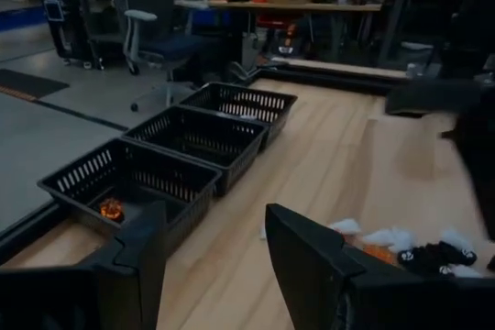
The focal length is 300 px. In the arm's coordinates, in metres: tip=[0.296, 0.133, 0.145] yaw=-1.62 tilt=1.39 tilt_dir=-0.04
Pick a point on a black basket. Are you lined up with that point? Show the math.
Black basket: at (216, 140)
Going straight down, the gripper lands: below the picture
Gap right in the picture ≈ 0.004 m
Gap up in the picture ≈ 0.300 m
Picture right, in the arm's axes = (cos(yaw), sin(yaw)) = (cos(-1.62), sin(-1.62)) = (-0.049, -0.999)
Picture up, in the arm's axes = (-sin(yaw), cos(yaw)) = (0.999, -0.049)
Move = gap right × picture right + gap up × picture up = 0.004 × (-0.049, -0.999) + 0.300 × (0.999, -0.049) = (0.300, -0.019) m
Target = tip + move = (0.296, 0.133) + (0.300, -0.019) = (0.596, 0.114) m
Length of the move = √(0.300² + (-0.019)²) = 0.301 m
Lined up (within 0.02 m)? 0.301 ≥ 0.02, so no
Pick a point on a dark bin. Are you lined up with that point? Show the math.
Dark bin: at (129, 173)
Going straight down, the gripper lands: below the picture
Gap right in the picture ≈ -0.108 m
Gap up in the picture ≈ 0.232 m
Picture right, in the arm's axes = (cos(yaw), sin(yaw)) = (cos(-1.62), sin(-1.62)) = (-0.049, -0.999)
Picture up, in the arm's axes = (-sin(yaw), cos(yaw)) = (0.999, -0.049)
Move = gap right × picture right + gap up × picture up = -0.108 × (-0.049, -0.999) + 0.232 × (0.999, -0.049) = (0.237, 0.097) m
Target = tip + move = (0.296, 0.133) + (0.237, 0.097) = (0.533, 0.230) m
Length of the move = √(0.237² + 0.097²) = 0.256 m
Lined up (within 0.02 m)? 0.256 ≥ 0.02, so no
